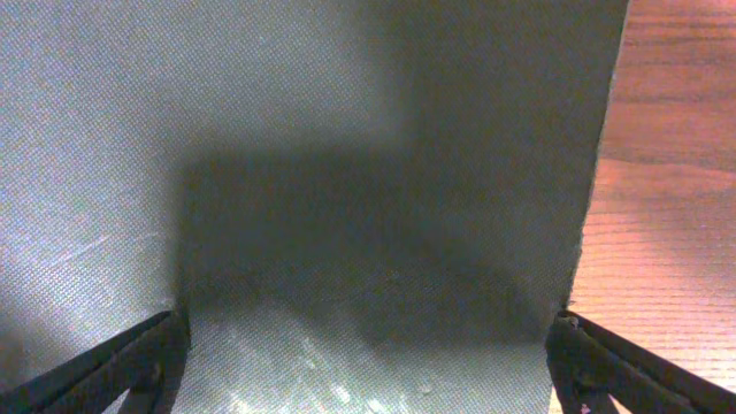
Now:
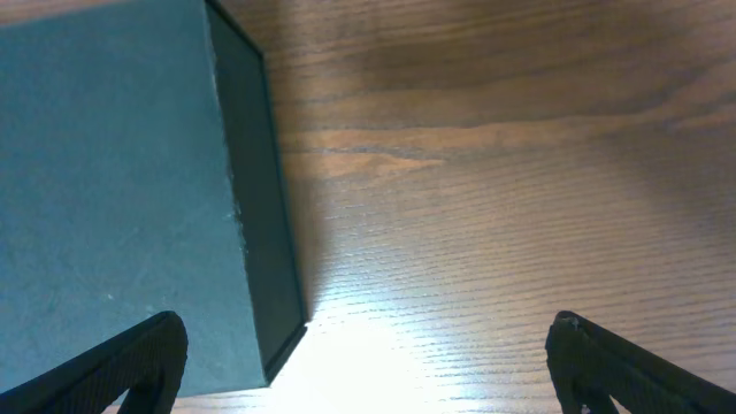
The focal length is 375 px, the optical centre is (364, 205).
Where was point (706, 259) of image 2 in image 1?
out of view
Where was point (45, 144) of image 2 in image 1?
out of view
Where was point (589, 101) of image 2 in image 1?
[702, 149]
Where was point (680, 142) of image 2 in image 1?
out of view
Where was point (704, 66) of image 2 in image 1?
out of view
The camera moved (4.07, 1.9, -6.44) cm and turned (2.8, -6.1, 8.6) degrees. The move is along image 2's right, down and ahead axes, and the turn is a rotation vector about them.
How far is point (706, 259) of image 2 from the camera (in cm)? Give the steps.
Match in image 1: out of view, so can't triangulate
Estimated depth ≈ 22.6 cm
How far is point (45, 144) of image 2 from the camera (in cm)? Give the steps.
Match in image 1: out of view, so can't triangulate
Estimated depth ≈ 16.8 cm
